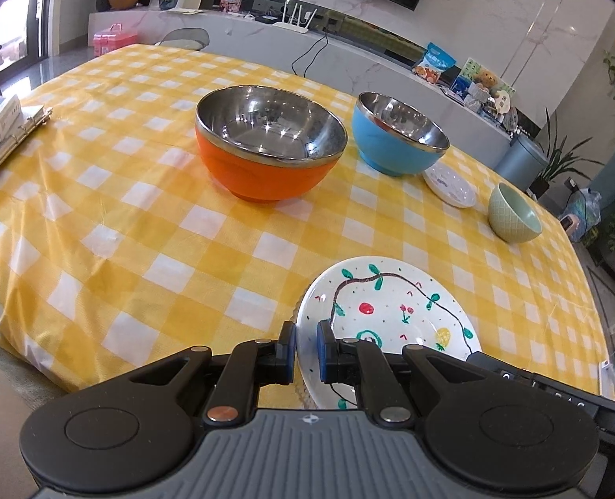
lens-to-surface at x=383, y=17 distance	1246 mm
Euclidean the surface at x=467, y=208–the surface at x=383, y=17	1562 mm
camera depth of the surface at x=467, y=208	364 mm
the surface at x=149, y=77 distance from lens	345 mm
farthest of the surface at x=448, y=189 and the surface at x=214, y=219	the surface at x=448, y=189
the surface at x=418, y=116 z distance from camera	346 mm
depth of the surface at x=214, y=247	205 mm
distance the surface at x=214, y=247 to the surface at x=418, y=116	312 mm
